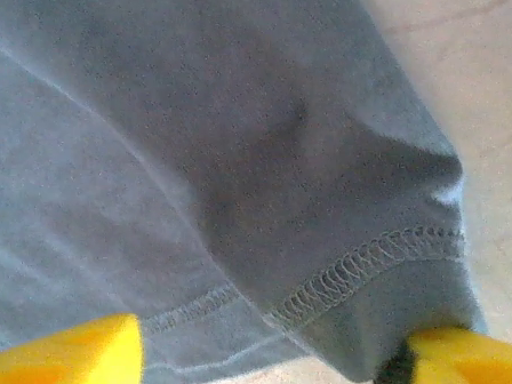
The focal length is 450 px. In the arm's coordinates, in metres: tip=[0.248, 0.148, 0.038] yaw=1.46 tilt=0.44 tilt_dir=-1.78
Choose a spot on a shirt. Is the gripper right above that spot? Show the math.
Shirt: at (345, 268)
Where the gripper would land: (267, 316)
Error right in the image ≈ 0.015 m
Error up in the image ≈ 0.015 m
Image right, in the arm's axes = (cos(yaw), sin(yaw)) = (cos(1.46), sin(1.46)) = (0.111, 0.994)
Image up, in the arm's axes = (-sin(yaw), cos(yaw)) = (-0.994, 0.111)
Move = error right × image right + error up × image up = 0.015 × (0.111, 0.994) + 0.015 × (-0.994, 0.111) = (-0.013, 0.017) m
Target = tip + move = (0.248, 0.148) + (-0.013, 0.017) = (0.235, 0.165) m
Distance to move = √((-0.013)² + 0.017²) = 0.021 m
Lined up (within 0.02 m)? 0.021 ≥ 0.02, so no
